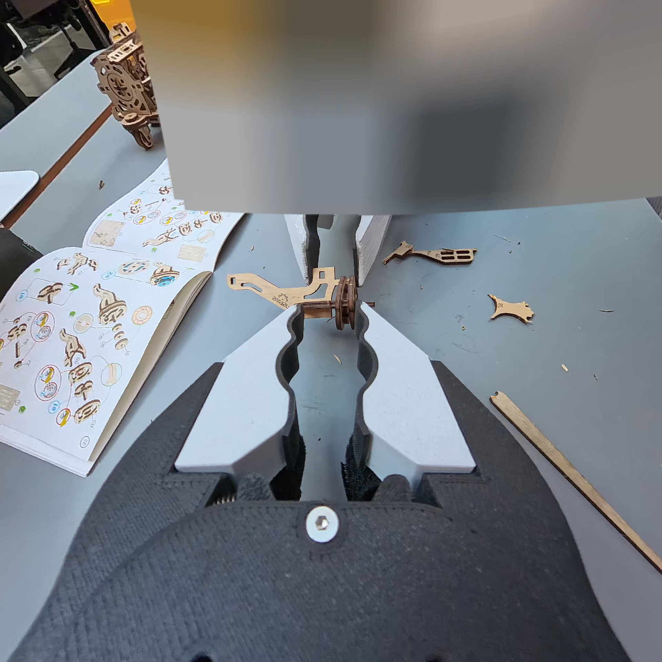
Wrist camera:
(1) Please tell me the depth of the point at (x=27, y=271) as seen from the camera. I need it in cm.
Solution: 22 cm
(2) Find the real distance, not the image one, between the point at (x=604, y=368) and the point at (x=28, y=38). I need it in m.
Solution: 5.52 m
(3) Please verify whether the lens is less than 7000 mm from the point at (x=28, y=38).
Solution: Yep
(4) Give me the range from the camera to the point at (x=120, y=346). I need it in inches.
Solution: 7 in
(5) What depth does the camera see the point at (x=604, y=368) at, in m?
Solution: 0.16 m
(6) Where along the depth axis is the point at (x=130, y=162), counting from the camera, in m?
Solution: 0.33 m
